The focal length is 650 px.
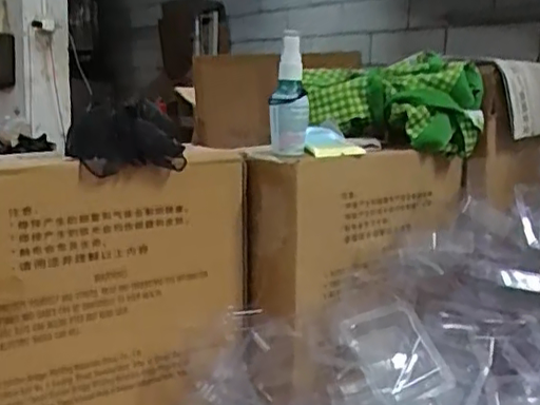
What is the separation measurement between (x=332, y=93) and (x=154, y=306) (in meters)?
0.32

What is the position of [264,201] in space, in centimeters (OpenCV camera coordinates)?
(-0.6, -0.1, 63.1)

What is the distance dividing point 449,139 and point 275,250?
0.25m

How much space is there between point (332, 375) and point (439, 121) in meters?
0.30

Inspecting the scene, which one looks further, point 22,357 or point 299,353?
point 299,353

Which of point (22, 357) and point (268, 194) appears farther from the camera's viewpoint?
point (268, 194)

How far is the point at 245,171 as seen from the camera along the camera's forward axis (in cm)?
64.2

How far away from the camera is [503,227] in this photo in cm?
67.5

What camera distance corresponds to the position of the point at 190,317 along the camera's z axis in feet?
2.10

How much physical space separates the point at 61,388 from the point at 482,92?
1.784 feet

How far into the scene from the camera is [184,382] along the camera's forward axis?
64.7cm

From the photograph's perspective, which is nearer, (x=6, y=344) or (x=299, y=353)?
(x=6, y=344)

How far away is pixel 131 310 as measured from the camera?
0.62 m

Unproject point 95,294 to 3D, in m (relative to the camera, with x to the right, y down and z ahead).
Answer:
(-0.156, 0.083, 0.589)

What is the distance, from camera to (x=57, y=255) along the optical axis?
0.56 metres

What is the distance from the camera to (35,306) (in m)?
0.56

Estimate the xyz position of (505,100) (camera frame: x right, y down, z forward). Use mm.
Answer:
(278, -120, 759)

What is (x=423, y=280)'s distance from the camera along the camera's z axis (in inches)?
28.19

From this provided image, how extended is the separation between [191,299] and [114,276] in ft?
0.27

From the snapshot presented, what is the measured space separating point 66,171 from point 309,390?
0.30 m

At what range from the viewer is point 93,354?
600mm
